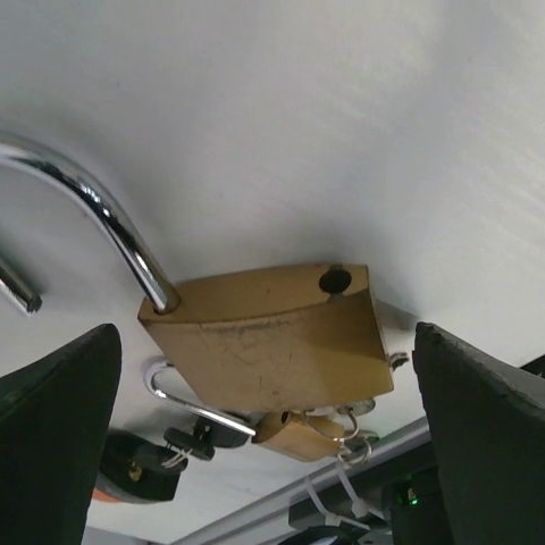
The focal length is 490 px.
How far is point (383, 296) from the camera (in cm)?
14.5
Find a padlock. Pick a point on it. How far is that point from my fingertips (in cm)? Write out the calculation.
Where the fingertips would meet: pixel (267, 333), depth ≈ 14.9 cm
Padlock: pixel (299, 436), depth ≈ 19.4 cm
Ahead = object depth − fingertip depth = 19.4 − 14.9 = 4.5 cm
Right of the fingertips ≈ 1.2 cm
Down from the fingertips ≈ 4.7 cm
Distance = √(ahead² + right² + down²) = √(4.5² + 1.2² + 4.7²) = 6.6 cm
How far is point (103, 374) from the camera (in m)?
0.131
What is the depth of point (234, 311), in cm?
13.5
